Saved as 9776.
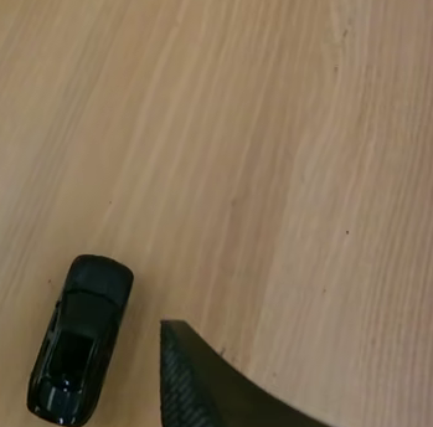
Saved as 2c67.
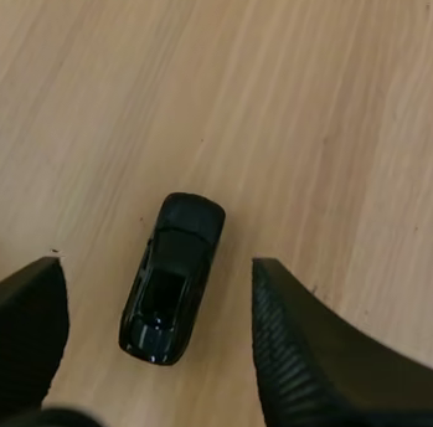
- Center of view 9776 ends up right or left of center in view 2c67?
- Right
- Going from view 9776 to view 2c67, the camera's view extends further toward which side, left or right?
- Left
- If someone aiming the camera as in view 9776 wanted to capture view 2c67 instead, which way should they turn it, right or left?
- Left
